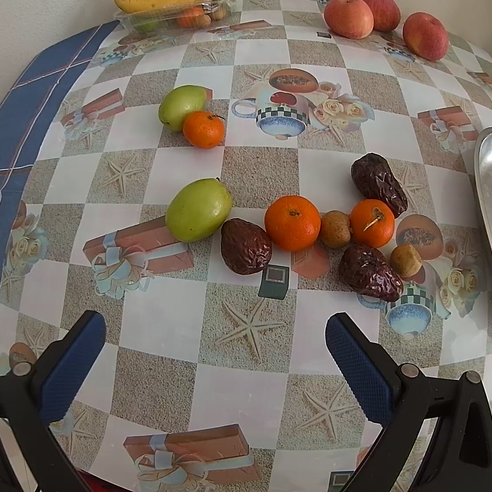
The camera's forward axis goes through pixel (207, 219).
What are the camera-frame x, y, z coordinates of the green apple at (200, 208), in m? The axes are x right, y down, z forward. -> [-0.009, -0.017, 0.175]
